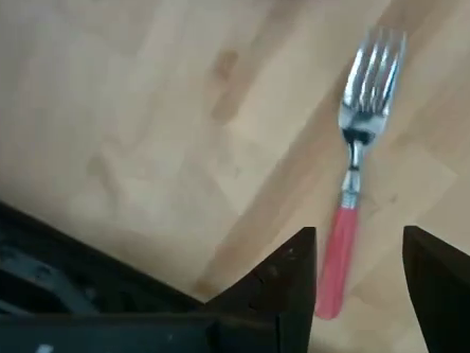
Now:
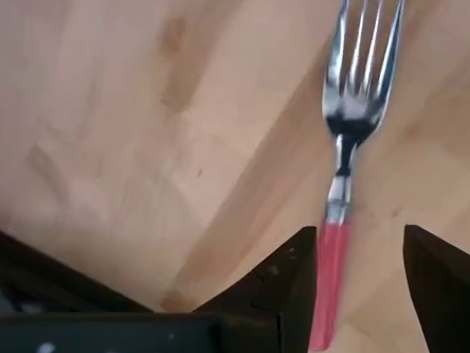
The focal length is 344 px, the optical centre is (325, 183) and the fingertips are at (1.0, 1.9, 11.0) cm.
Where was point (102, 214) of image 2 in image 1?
[150, 210]
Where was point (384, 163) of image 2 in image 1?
[385, 162]
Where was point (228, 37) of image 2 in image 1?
[269, 67]
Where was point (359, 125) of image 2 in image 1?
[366, 134]
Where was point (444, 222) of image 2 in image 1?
[428, 205]
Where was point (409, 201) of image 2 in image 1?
[403, 190]
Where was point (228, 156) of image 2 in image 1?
[261, 158]
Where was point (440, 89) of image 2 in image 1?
[426, 106]
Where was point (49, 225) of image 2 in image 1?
[101, 223]
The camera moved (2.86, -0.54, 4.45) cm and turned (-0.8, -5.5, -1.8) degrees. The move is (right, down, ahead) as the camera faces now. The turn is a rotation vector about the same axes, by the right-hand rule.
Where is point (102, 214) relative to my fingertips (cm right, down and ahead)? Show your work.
In image 1: (150, 210)
Lens distortion: small
Corrected for the turn = (150, 210) rotated by (0.8, 5.5, 1.8) degrees = (189, 199)
Parallax in x = 189 - 102 = 87 px
Pixels from centre = 189 - 325 = -136 px
Depth = (focal length * move right - pixels from centre * move ahead) / parallax = (344 * 2.86 - (-136) * 4.45) / 87 = (983.84 - (-605.2)) / 87 = 1589.04 / 87 = 18.3 cm
Right of the camera = (x - centre x) * depth / focal length = (102 - 325) * 18.3 / 344 = -11.9 cm
Down from the camera = (y - centre y) * depth / focal length = (214 - 183) * 18.3 / 344 = 1.6 cm
Offset = (right, down, depth) - fingertips = (-11.9, 1.6, 18.3) - (1.0, 1.9, 11.0) = (-12.9, -0.3, 7.3) cm
Between the fingers? no
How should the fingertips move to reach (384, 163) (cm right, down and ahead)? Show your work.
In image 1: (385, 162)
Lens distortion: small
Corrected for the turn = (385, 162) rotated by (0.8, 5.5, 1.8) degrees = (421, 159)
Parallax in x = 421 - 384 = 37 px
Pixels from centre = 421 - 325 = 96 px
Depth = (focal length * move right - pixels from centre * move ahead) / parallax = (344 * 2.86 - 96 * 4.45) / 37 = (983.84 - 427.2) / 37 = 556.64 / 37 = 15.0 cm
Right of the camera = (x - centre x) * depth / focal length = (384 - 325) * 15.0 / 344 = 2.6 cm
Down from the camera = (y - centre y) * depth / focal length = (163 - 183) * 15.0 / 344 = -0.9 cm
Offset = (right, down, depth) - fingertips = (2.6, -0.9, 15.0) - (1.0, 1.9, 11.0) = (1.6, -2.8, 4.0) cm
Between the fingers? no
